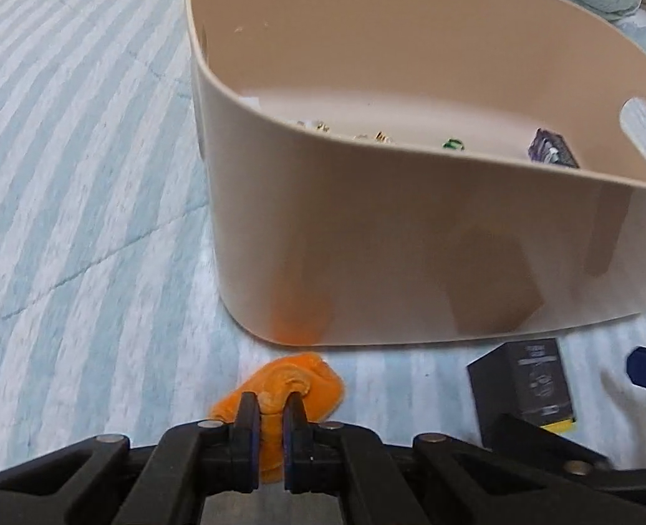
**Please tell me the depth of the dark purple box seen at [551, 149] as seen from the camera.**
Approx. 0.299 m.

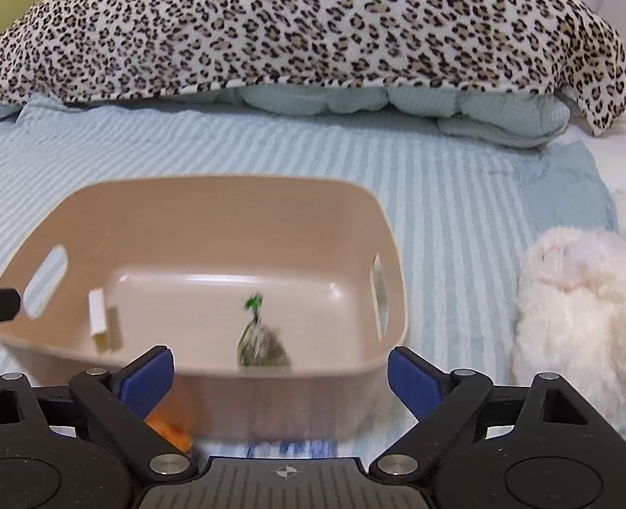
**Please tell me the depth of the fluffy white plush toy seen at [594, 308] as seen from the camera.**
Approx. 0.269 m.

